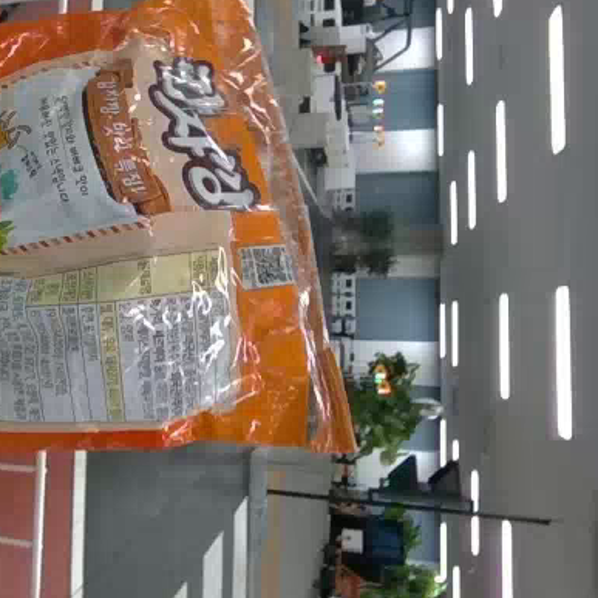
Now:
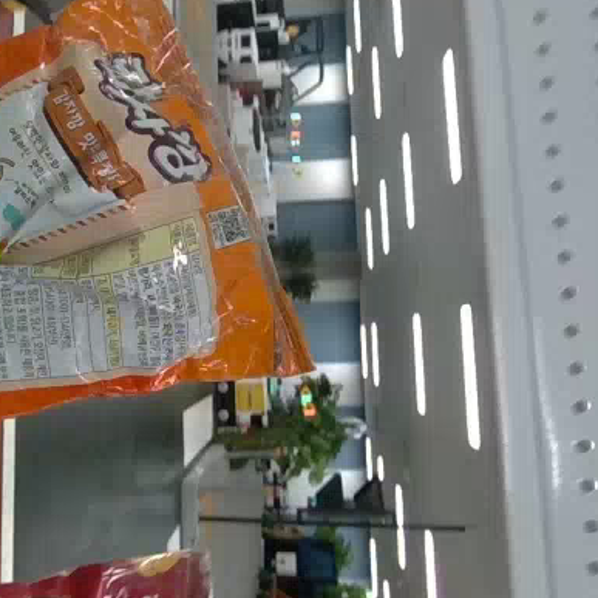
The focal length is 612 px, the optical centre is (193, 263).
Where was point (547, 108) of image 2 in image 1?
out of view
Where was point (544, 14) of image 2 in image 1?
out of view
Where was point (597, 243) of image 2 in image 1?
out of view
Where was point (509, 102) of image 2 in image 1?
out of view
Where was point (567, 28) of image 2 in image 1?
out of view
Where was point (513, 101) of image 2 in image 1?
out of view
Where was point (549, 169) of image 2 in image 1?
out of view
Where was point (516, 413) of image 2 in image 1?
out of view
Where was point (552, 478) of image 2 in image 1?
out of view
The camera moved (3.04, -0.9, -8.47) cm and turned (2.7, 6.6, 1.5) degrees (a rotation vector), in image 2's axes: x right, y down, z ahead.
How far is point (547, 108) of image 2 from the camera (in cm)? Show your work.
Match in image 1: out of view, so can't triangulate
Estimated depth ~ 27.0 cm
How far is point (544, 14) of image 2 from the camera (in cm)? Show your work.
Match in image 1: out of view, so can't triangulate
Estimated depth ~ 27.6 cm
